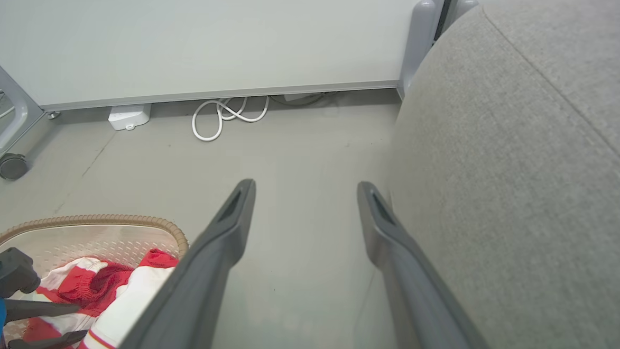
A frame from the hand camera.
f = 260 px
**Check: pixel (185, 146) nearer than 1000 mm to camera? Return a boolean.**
True

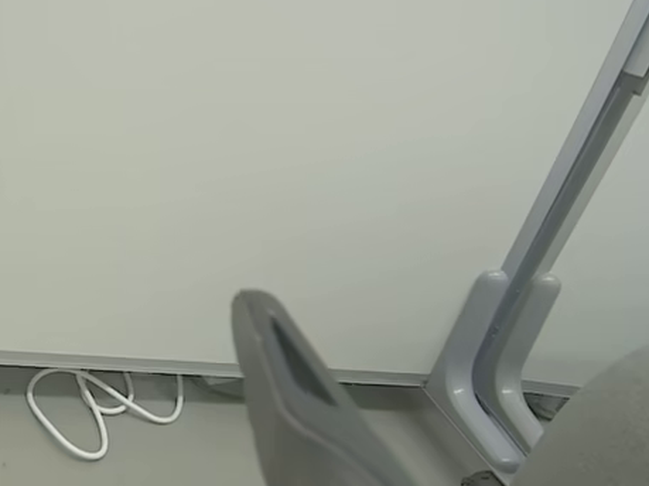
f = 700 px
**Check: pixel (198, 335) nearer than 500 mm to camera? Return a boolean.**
False

